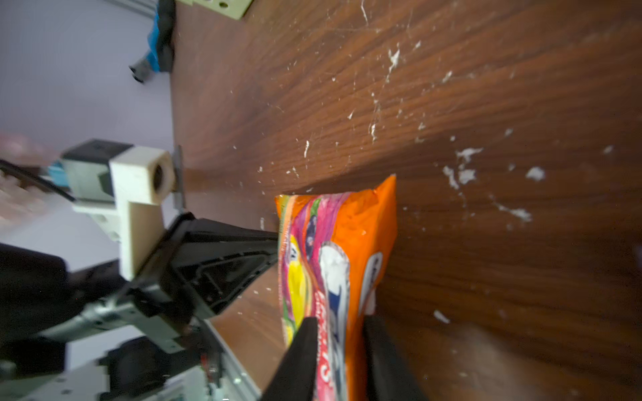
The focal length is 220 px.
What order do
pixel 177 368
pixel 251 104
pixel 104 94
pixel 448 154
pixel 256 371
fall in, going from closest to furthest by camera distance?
pixel 448 154
pixel 251 104
pixel 256 371
pixel 177 368
pixel 104 94

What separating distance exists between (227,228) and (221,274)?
0.128 ft

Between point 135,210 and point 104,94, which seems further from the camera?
point 104,94

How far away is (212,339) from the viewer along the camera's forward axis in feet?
1.349

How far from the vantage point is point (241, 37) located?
0.885 feet

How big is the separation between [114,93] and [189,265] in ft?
2.310

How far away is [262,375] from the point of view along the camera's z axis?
0.903 feet

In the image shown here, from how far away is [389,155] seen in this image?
0.430 ft

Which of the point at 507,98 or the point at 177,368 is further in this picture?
the point at 177,368

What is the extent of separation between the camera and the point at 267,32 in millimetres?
224

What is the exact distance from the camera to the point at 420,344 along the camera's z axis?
12.2cm

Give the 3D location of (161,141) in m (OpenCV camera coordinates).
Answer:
(-0.498, -0.167, 0.672)

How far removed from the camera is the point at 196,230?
204 millimetres

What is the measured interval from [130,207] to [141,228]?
20mm

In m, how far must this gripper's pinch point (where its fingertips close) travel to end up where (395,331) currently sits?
0.059

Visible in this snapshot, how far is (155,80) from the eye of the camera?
2.160 feet

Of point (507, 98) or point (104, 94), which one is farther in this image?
point (104, 94)

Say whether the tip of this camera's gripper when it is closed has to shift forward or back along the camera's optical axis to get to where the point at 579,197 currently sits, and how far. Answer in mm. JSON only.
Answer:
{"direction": "back", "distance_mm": 18}

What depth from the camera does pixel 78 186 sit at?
0.144m

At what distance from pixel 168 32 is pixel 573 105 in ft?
2.469

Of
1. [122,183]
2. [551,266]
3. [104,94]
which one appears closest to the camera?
[551,266]

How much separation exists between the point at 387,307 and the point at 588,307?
0.275ft

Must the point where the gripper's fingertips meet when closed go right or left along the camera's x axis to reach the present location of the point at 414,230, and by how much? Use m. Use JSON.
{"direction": "right", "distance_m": 0.046}

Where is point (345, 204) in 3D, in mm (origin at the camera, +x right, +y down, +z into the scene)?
(8, 1, 91)

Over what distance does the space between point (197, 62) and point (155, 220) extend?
1.189 ft

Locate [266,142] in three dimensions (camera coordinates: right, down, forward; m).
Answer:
(-0.064, -0.058, 0.237)

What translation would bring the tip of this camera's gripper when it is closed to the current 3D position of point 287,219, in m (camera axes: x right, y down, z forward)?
(-0.024, -0.041, 0.035)
